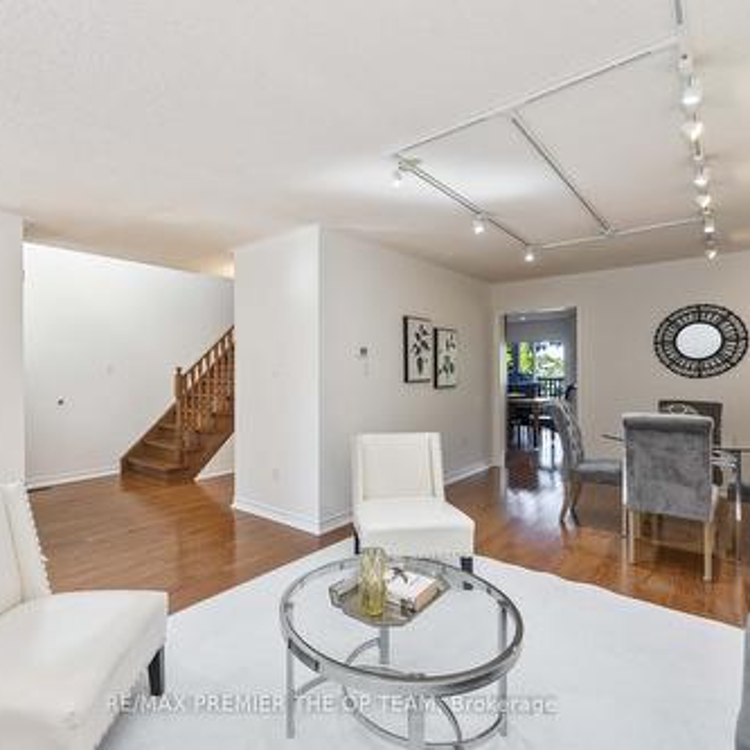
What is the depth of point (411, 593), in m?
1.906
